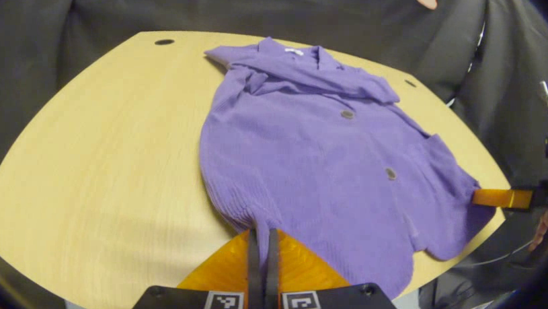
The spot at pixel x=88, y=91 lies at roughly 27.8 centimeters from the camera.
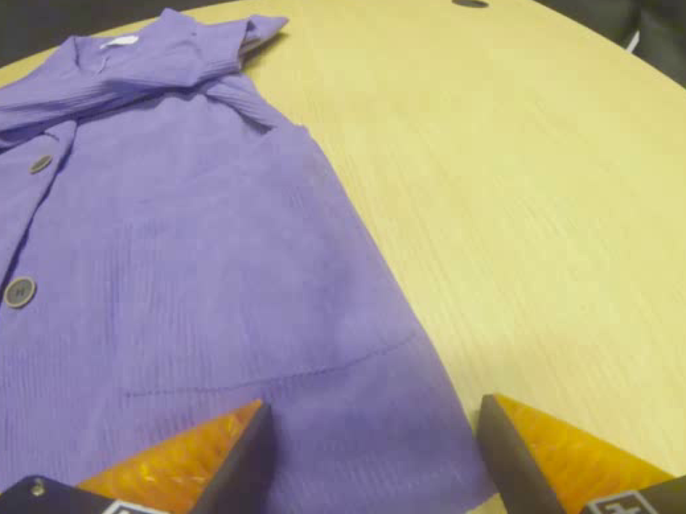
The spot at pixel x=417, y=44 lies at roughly 38.7 centimeters from the camera.
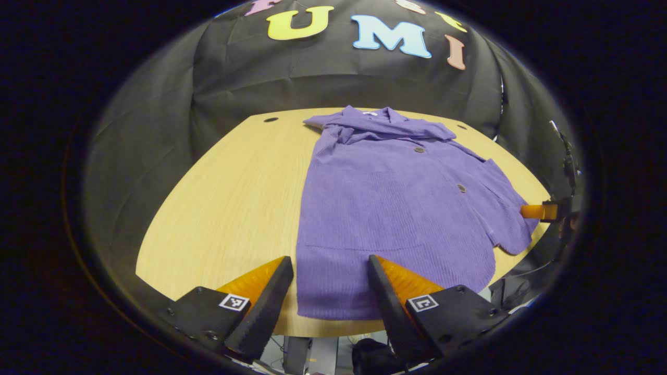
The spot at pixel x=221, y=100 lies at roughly 65.3 centimeters from the camera.
